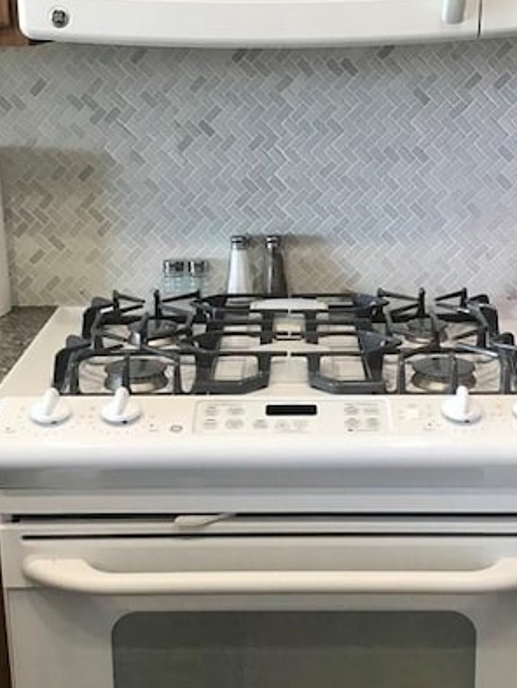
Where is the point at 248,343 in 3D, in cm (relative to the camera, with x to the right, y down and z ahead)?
(-1, 0, 178)

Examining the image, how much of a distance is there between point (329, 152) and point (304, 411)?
63 centimetres

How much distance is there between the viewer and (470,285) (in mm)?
2033

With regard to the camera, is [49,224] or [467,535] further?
[49,224]

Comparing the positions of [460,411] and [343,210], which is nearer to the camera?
[460,411]

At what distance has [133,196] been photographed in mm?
2015

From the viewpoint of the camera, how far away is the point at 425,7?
1585 millimetres

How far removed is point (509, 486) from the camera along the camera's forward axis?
1463 mm

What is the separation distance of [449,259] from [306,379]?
521 millimetres

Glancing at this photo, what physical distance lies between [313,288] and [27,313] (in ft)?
1.60

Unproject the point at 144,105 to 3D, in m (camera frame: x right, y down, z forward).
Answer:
(-0.19, -0.39, 1.98)

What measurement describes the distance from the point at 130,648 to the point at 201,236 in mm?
758

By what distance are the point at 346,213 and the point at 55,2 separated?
63cm

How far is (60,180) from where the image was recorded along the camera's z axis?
6.61 feet

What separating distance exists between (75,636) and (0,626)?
118 millimetres

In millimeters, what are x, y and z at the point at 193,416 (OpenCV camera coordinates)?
(-82, 91, 1496)

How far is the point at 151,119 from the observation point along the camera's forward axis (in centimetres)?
198

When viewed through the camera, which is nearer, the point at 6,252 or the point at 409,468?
the point at 409,468

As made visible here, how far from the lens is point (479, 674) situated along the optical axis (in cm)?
153

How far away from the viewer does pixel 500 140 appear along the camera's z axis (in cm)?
197

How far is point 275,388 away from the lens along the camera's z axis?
1.58 meters
